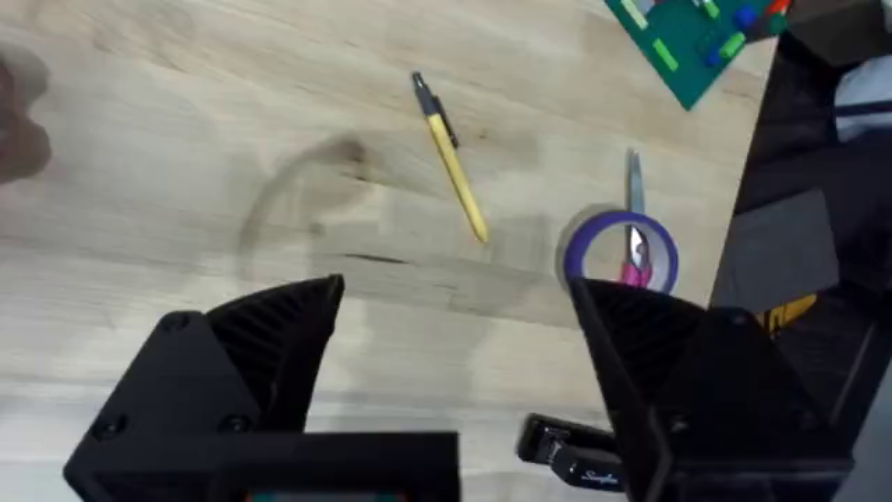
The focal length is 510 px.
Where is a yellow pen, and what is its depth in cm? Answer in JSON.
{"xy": [432, 109], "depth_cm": 39.4}
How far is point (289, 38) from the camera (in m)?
0.366
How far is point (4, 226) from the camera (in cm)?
32.9
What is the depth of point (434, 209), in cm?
41.5
